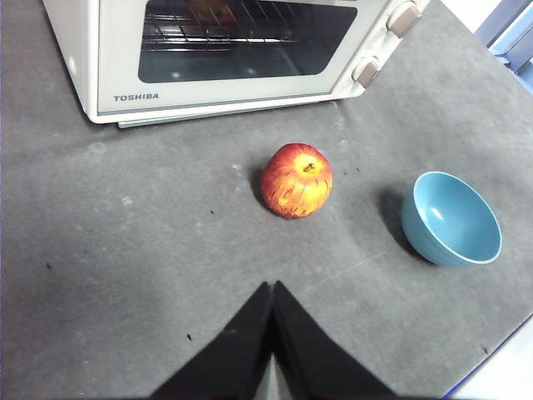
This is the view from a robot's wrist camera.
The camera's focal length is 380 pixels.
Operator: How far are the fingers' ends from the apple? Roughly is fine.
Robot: 252 mm.
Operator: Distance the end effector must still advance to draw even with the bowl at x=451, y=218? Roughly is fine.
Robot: 346 mm.
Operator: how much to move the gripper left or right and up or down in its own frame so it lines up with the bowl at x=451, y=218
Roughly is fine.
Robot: 229 mm to the right, 122 mm down.
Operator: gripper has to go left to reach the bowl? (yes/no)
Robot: No.
